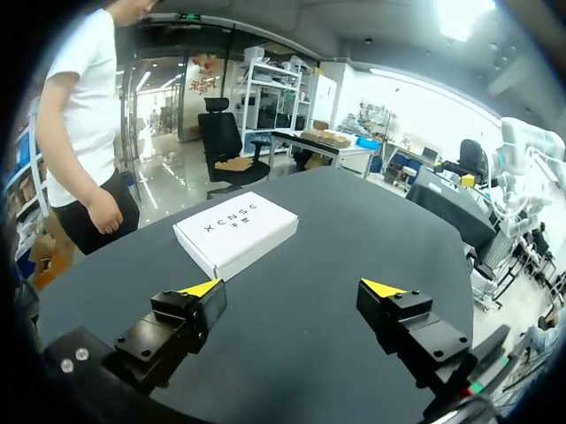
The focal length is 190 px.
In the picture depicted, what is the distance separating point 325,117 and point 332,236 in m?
4.229

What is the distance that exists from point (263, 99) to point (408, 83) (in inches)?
140.48

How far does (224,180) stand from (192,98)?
6.126 feet

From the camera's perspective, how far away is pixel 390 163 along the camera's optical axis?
3.722 meters

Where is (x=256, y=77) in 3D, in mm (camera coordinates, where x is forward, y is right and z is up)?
(2247, -530, 2197)

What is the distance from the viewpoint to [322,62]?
341.7 centimetres

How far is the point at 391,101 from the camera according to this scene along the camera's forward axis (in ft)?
11.292

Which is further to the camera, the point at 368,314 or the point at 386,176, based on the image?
the point at 386,176

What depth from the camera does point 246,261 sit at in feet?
0.956

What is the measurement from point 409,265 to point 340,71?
4808 millimetres

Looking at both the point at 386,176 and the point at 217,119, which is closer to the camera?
the point at 217,119

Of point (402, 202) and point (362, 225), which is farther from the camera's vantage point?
point (402, 202)

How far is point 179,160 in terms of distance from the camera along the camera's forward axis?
2851 mm

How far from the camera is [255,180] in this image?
4.886ft

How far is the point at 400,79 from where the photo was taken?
3.024 m

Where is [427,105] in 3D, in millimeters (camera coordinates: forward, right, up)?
(2870, 3209, 2659)

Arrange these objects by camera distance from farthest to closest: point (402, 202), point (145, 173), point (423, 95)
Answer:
point (423, 95) → point (145, 173) → point (402, 202)

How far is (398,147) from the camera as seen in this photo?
356.6cm

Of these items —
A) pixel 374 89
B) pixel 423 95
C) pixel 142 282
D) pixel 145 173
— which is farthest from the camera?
pixel 374 89

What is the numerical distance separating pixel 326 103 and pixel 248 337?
442.2 cm

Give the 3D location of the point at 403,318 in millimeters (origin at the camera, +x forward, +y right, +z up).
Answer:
(61, 49, -43)

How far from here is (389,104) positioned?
138.36 inches

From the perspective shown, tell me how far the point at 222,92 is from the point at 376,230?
314.7 cm
